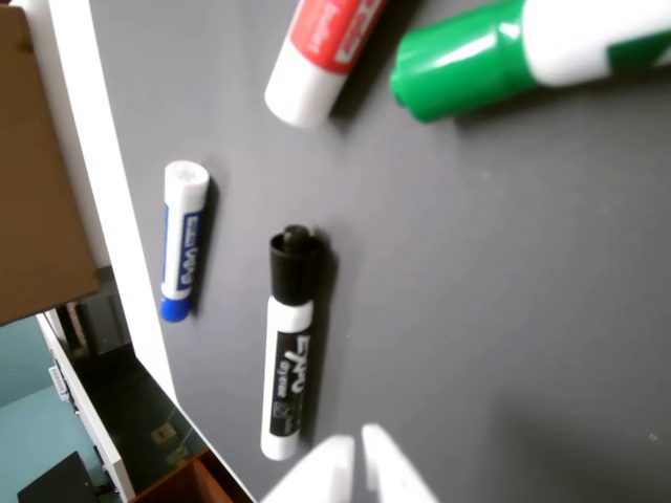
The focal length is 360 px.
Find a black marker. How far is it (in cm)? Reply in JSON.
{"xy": [291, 347], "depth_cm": 13.9}
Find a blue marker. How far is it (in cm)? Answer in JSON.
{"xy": [184, 241], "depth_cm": 19.3}
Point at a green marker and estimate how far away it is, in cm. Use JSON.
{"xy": [503, 47], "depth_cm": 5.9}
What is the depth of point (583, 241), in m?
0.069
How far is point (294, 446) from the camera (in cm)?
17.3
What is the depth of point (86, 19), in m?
0.227
